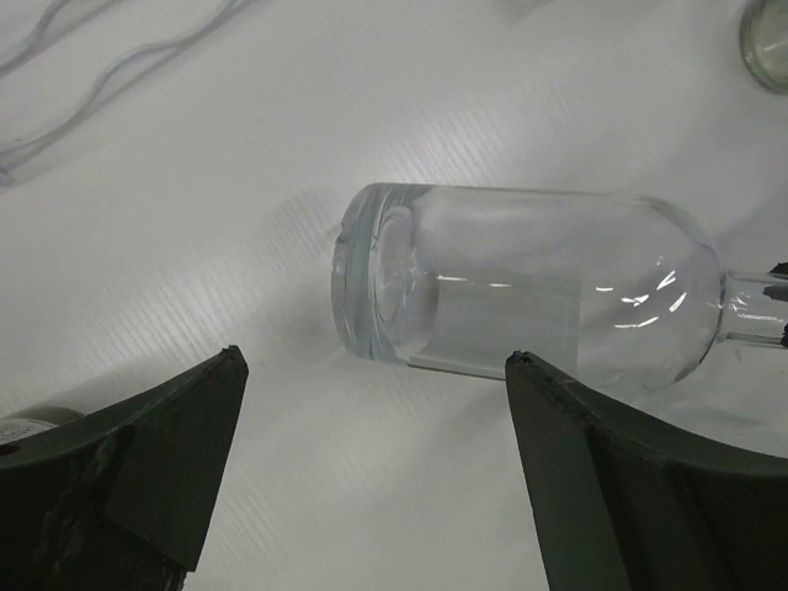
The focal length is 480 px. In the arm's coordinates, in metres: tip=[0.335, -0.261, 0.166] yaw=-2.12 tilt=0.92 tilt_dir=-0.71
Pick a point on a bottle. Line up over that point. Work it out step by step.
Bottle: at (765, 21)
Going straight down, the gripper lands at: (338, 338)
Error right in the image ~ 0.286 m
Error up in the image ~ 0.211 m
Image right, in the arm's axes = (cos(yaw), sin(yaw)) = (cos(-2.12), sin(-2.12)) = (-0.522, -0.853)
Image up, in the arm's axes = (-sin(yaw), cos(yaw)) = (0.853, -0.522)
Move = error right * image right + error up * image up = 0.286 * (-0.522, -0.853) + 0.211 * (0.853, -0.522) = (0.031, -0.354) m
Goal = tip + move = (0.335, -0.261) + (0.031, -0.354) = (0.366, -0.615) m
Distance to move = sqrt(0.031**2 + (-0.354)**2) = 0.355 m
Already lined up (within 0.02 m)? 0.355 >= 0.02, so no
